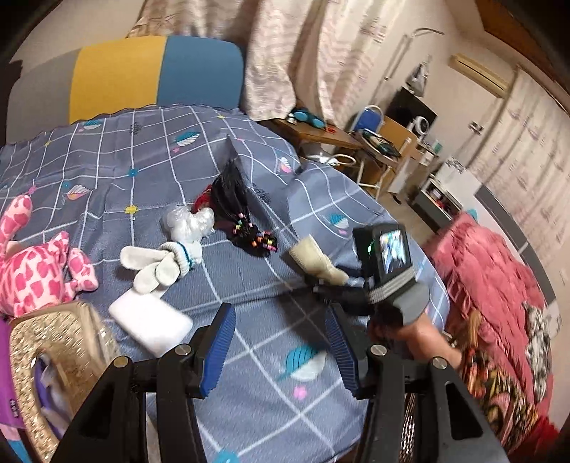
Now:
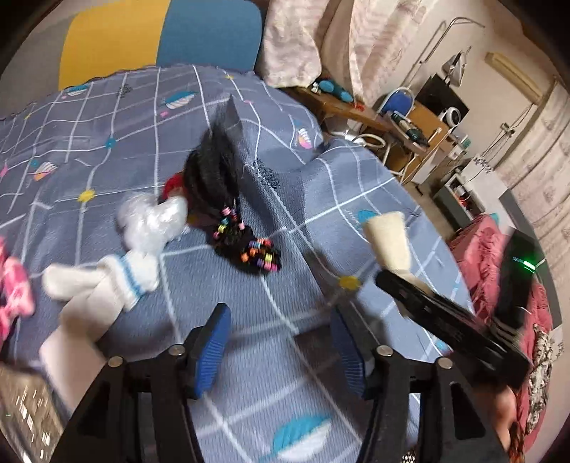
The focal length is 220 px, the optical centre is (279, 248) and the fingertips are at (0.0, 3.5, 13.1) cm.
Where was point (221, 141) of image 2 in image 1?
[234, 171]
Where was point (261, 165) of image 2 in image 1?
[256, 188]
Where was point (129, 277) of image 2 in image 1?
[185, 253]
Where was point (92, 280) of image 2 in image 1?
[159, 256]
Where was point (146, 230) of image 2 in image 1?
[189, 229]
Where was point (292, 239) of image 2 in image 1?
[283, 235]
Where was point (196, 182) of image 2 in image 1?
[220, 198]
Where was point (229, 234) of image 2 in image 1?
[243, 230]
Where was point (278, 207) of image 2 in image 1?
[271, 215]
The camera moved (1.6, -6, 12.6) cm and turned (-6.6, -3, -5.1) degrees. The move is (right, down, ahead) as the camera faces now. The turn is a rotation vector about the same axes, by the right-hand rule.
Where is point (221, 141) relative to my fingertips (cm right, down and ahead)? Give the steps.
Same point in image 1: (234, 171)
Lens distortion: too large to triangulate
Depth by eye ~ 20.0 cm
Right of the camera ~ -6.0 cm
Down from the camera ~ -11.0 cm
From the fingertips = (right, down, depth) - fingertips = (-6.0, -11.0, 20.0) - (0.0, 3.5, 13.1) = (-6.0, -14.5, 6.9) cm
Between the fingers? no
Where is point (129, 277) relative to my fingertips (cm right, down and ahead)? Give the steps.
Same point in image 1: (185, 253)
Lens distortion: too large to triangulate
Depth by eye ~ 15.2 cm
Right of the camera ~ -12.6 cm
Down from the camera ~ 2.4 cm
From the fingertips = (right, down, depth) - fingertips = (-12.6, 2.4, 15.2) - (0.0, 3.5, 13.1) = (-12.6, -1.1, 2.1) cm
Between the fingers? no
